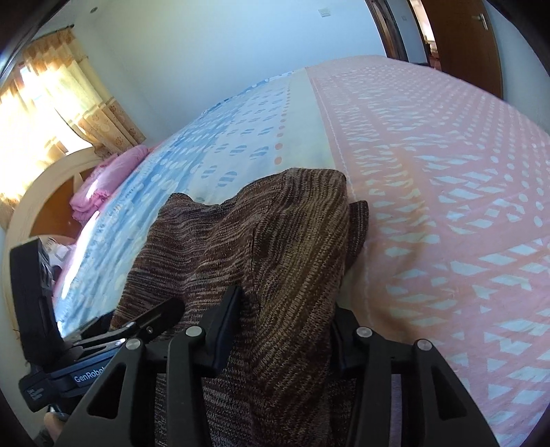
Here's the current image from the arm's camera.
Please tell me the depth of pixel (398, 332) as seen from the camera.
roughly 8.2 centimeters
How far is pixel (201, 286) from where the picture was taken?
roughly 13.2 centimeters
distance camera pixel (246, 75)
roughly 158.3 centimeters
